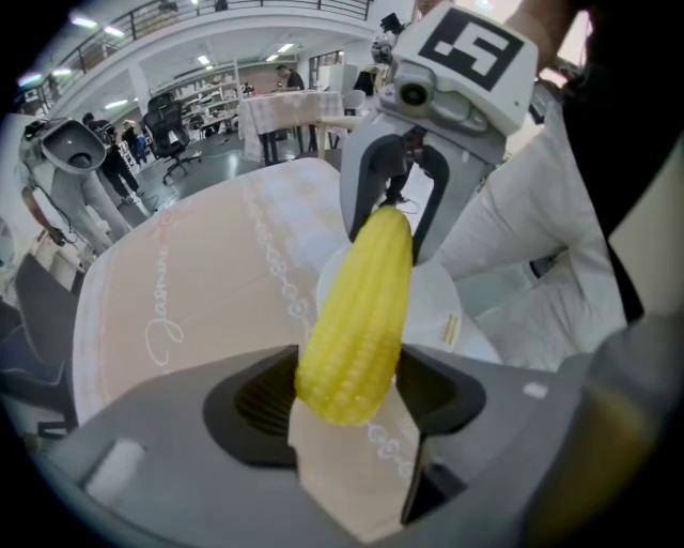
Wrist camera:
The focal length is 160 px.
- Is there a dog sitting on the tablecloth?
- No, there is no dog.
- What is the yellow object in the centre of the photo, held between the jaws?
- It is a corn cob.
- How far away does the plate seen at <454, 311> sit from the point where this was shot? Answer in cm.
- 14.7cm, roughly.
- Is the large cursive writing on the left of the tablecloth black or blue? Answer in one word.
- White
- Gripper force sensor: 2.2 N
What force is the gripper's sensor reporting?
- The gripper's force sensor reports 2.2 N.
